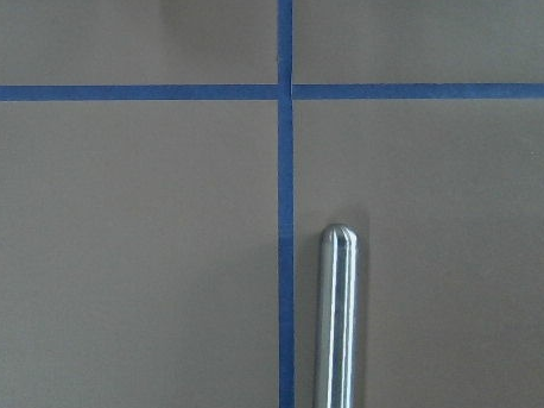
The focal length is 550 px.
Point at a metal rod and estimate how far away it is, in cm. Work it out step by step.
Position in the image: (337, 262)
Opposite edges: (317, 329), (355, 330)
Span in pixels = √((355 - 317)² + (330 - 329)²) = 38 px
Actual span ≈ 2.4 cm
Depth = focal length × actual span / span in pixels = 550 × 2.4 / 38 = 34.7 cm
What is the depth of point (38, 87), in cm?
35.8
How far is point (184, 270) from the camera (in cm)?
35.6
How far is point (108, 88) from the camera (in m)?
0.357
